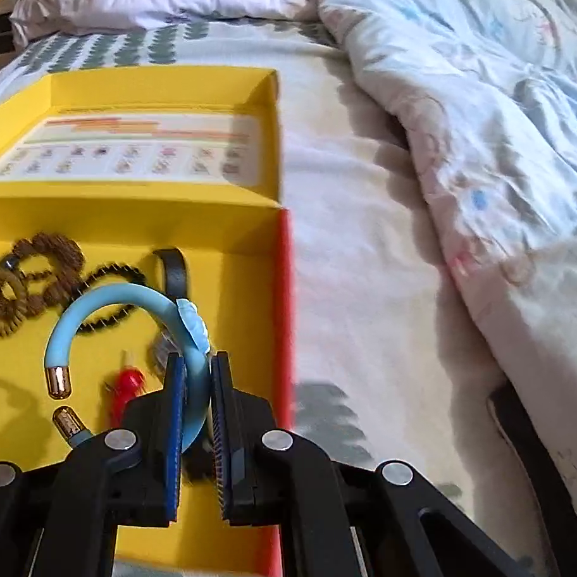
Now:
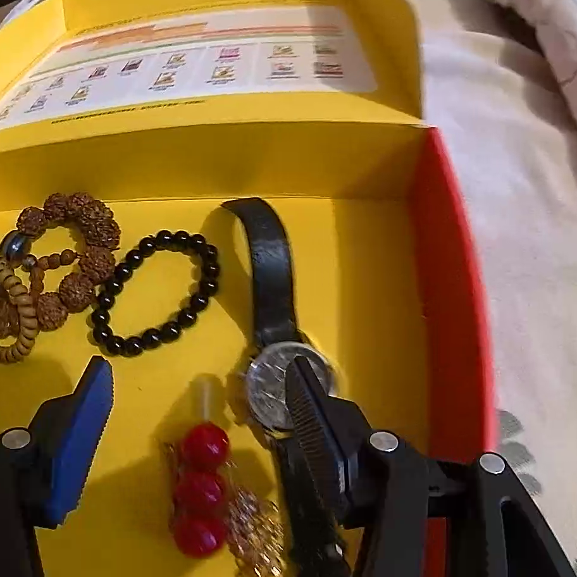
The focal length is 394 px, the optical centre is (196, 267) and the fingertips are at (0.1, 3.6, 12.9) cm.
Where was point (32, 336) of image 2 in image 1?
[19, 322]
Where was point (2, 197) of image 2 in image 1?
out of view
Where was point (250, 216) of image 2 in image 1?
[168, 259]
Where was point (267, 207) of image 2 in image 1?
[180, 255]
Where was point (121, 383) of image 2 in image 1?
[78, 351]
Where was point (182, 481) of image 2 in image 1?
[114, 410]
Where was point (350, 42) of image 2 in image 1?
[252, 148]
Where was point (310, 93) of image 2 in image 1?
[215, 185]
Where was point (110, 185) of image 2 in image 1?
[78, 230]
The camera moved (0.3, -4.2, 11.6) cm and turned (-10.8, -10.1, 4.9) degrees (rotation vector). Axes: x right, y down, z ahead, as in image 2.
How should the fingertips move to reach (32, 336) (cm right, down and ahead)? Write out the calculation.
Same point in image 1: (19, 322)
Lens distortion: large, but it has little effect on this depth
With the camera's turn undone = (19, 322) rotated by (10.8, 10.1, -4.9) degrees = (100, 257)
Disparity in y = 257 - 336 = -79 px
Pixels from centre = 257 - 267 = -10 px
Depth = (focal length * move down - pixels from centre * move ahead) / disparity = (394 * (-4.2) - (-10) * 11.6) / (-79) = (-1654.8 - (-116)) / (-79) = -1538.8 / (-79) = 19.5 cm
Right of the camera ≈ -8.7 cm
Down from the camera ≈ 3.7 cm
Offset = (right, down, depth) - fingertips = (-8.7, 3.7, 19.5) - (0.1, 3.6, 12.9) = (-8.8, 0.1, 6.6) cm
Between the fingers? no
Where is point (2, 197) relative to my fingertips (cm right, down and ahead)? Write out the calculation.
Same point in image 1: out of view, so can't triangulate
Depth ≈ 25.8 cm
Right of the camera ≈ -14.0 cm
Down from the camera ≈ -5.1 cm
Offset = (right, down, depth) - fingertips = (-14.0, -5.1, 25.8) - (0.1, 3.6, 12.9) = (-14.1, -8.7, 12.9) cm
Between the fingers? no
